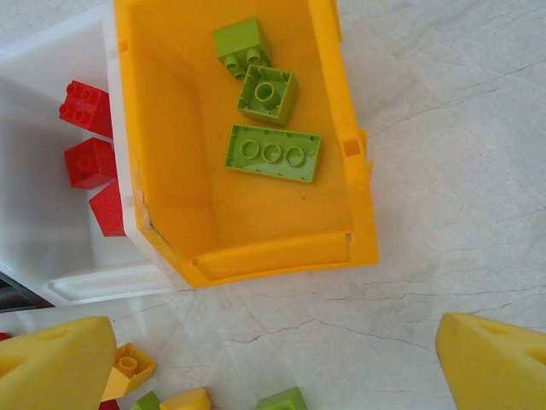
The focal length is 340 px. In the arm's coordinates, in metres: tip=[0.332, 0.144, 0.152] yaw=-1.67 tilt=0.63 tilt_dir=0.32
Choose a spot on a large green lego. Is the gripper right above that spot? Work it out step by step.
Large green lego: pixel (243, 46)
Going straight down, the gripper lands at: (333, 280)
Error right in the picture ≈ -0.049 m
Error up in the picture ≈ 0.152 m
Picture right, in the arm's axes = (cos(yaw), sin(yaw)) = (cos(-1.67), sin(-1.67)) = (-0.099, -0.995)
Picture up, in the arm's axes = (-sin(yaw), cos(yaw)) = (0.995, -0.099)
Move = error right × picture right + error up × picture up = -0.049 × (-0.099, -0.995) + 0.152 × (0.995, -0.099) = (0.156, 0.034) m
Goal = tip + move = (0.332, 0.144) + (0.156, 0.034) = (0.488, 0.178) m
Distance to move = √(0.156² + 0.034²) = 0.160 m
Lined up (within 0.02 m)? 0.160 ≥ 0.02, so no
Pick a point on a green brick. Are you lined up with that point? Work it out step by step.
Green brick: pixel (285, 154)
Going straight down, the gripper lands at: (333, 280)
Error right in the picture ≈ -0.027 m
Error up in the picture ≈ 0.084 m
Picture right, in the arm's axes = (cos(yaw), sin(yaw)) = (cos(-1.67), sin(-1.67)) = (-0.099, -0.995)
Picture up, in the arm's axes = (-sin(yaw), cos(yaw)) = (0.995, -0.099)
Move = error right × picture right + error up × picture up = -0.027 × (-0.099, -0.995) + 0.084 × (0.995, -0.099) = (0.086, 0.019) m
Goal = tip + move = (0.332, 0.144) + (0.086, 0.019) = (0.418, 0.163) m
Distance to move = √(0.086² + 0.019²) = 0.088 m
Lined up (within 0.02 m)? 0.088 ≥ 0.02, so no
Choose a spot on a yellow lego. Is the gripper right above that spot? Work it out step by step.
Yellow lego: pixel (133, 369)
Going straight down, the gripper lands at: (333, 280)
Error right in the picture ≈ -0.148 m
Error up in the picture ≈ -0.068 m
Picture right, in the arm's axes = (cos(yaw), sin(yaw)) = (cos(-1.67), sin(-1.67)) = (-0.099, -0.995)
Picture up, in the arm's axes = (-sin(yaw), cos(yaw)) = (0.995, -0.099)
Move = error right × picture right + error up × picture up = -0.148 × (-0.099, -0.995) + (-0.068) × (0.995, -0.099) = (-0.053, 0.154) m
Goal = tip + move = (0.332, 0.144) + (-0.053, 0.154) = (0.279, 0.298) m
Distance to move = √((-0.053)² + 0.154²) = 0.163 m
Lined up (within 0.02 m)? 0.163 ≥ 0.02, so no
